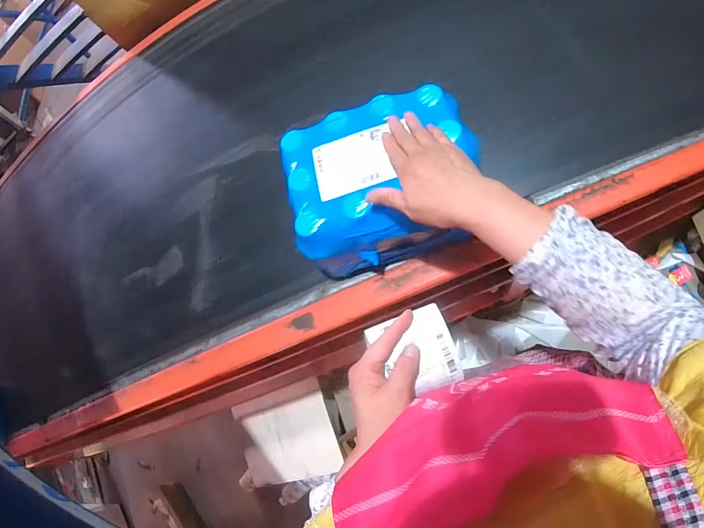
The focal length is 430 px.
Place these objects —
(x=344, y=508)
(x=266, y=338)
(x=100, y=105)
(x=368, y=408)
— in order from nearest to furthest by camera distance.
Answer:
(x=344, y=508), (x=368, y=408), (x=266, y=338), (x=100, y=105)

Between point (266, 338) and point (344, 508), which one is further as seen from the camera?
point (266, 338)

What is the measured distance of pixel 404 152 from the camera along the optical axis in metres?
0.456

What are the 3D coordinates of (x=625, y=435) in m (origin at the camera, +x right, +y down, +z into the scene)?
(0.154, 0.103, 0.195)

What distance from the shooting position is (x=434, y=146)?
44.5 cm

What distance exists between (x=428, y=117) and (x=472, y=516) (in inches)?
16.76

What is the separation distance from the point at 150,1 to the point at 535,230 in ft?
3.629

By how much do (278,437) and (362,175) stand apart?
1.127 meters

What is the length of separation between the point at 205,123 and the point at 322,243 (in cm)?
48.0

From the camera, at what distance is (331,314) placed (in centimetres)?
63.1

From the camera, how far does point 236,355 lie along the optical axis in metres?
0.669

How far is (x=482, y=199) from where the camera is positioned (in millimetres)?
386

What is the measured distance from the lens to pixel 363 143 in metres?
0.507

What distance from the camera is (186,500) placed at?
5.111 ft

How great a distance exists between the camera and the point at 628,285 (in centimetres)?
29.2

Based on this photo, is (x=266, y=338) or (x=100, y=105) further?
(x=100, y=105)

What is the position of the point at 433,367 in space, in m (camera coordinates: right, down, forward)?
(0.080, 0.105, 0.415)

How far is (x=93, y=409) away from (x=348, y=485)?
76.7cm

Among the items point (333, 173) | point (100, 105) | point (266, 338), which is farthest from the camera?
point (100, 105)

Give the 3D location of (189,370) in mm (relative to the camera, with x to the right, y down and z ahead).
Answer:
(-295, 183, 700)

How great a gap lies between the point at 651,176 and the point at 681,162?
0.265ft

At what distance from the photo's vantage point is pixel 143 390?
0.734m
